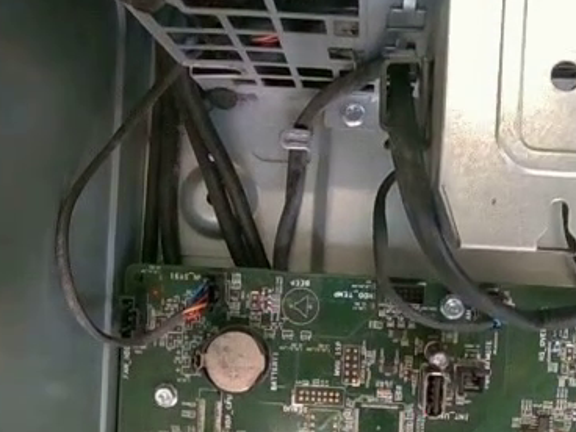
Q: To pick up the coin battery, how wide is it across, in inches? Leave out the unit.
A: 0.8
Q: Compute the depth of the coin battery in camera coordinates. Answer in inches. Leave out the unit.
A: 8.0
